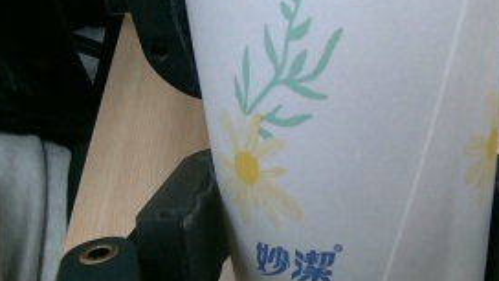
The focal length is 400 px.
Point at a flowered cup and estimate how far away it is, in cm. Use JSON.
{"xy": [351, 24], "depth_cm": 5.4}
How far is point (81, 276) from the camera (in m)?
0.062
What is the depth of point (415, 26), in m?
0.054
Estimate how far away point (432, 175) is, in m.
0.063
